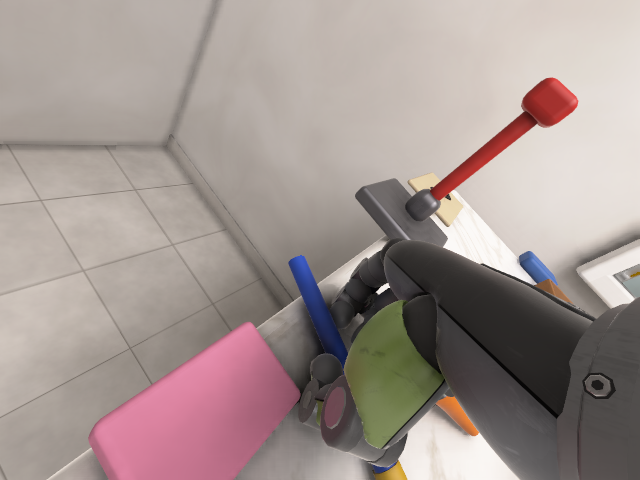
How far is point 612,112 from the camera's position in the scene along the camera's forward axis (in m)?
0.575

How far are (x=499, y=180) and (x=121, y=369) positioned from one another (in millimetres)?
1171

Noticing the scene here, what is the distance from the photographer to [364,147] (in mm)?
878

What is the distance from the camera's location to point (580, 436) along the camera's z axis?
1.67 inches

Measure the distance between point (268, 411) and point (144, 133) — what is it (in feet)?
5.053

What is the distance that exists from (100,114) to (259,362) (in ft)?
4.620

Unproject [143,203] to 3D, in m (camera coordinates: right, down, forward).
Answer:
(-0.744, -0.154, 1.163)

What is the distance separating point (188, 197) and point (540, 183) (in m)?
1.340

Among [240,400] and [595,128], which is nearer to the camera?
[240,400]

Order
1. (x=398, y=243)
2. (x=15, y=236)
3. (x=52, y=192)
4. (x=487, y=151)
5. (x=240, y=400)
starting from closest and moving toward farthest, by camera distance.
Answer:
(x=240, y=400) < (x=398, y=243) < (x=487, y=151) < (x=15, y=236) < (x=52, y=192)

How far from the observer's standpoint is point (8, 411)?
0.639 metres

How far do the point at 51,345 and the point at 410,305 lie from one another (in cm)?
103.5

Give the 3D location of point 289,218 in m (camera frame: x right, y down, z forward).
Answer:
(-0.124, -0.088, 1.124)

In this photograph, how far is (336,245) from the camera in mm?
1035

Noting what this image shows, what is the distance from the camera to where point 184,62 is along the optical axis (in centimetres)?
114.1

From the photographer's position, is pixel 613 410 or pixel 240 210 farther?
pixel 240 210

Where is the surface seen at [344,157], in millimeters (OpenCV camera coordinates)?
(82, -276, 924)

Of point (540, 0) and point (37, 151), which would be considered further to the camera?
point (37, 151)

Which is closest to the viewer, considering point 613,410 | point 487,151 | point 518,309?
point 613,410

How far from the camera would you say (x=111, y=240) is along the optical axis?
39.29 inches

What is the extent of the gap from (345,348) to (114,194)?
1.295 metres

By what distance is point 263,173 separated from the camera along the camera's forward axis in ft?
3.724

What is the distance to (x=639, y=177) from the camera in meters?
0.579
